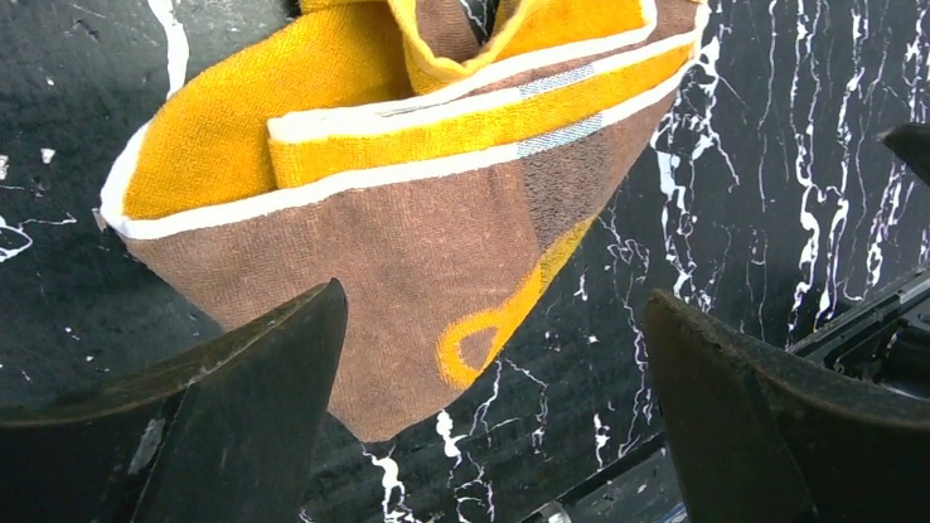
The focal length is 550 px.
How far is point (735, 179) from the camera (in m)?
0.347
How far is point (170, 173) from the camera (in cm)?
17.8
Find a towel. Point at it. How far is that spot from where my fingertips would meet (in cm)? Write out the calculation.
Where the fingertips would meet: at (490, 294), depth ≈ 14.9 cm
Towel: at (391, 156), depth ≈ 20.3 cm
Forward = object depth − fingertip depth = 20.3 − 14.9 = 5.4 cm
Right of the fingertips ≈ -3.8 cm
Down from the fingertips ≈ -4.4 cm
Straight-line distance = √(forward² + right² + down²) = √(5.4² + (-3.8)² + (-4.4)²) = 7.9 cm
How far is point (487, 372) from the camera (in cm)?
27.8
